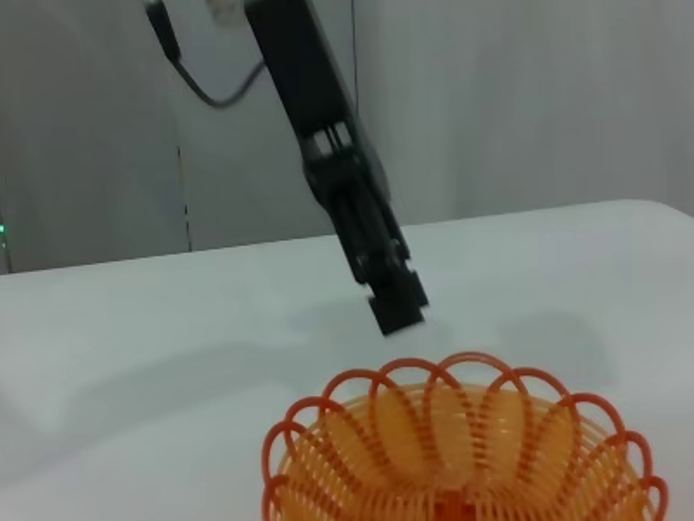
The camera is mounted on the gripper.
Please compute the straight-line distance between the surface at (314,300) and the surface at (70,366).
0.16 meters
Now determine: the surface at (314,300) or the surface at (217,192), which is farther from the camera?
the surface at (217,192)
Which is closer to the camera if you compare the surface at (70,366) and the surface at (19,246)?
the surface at (70,366)
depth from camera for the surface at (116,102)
1.79 meters
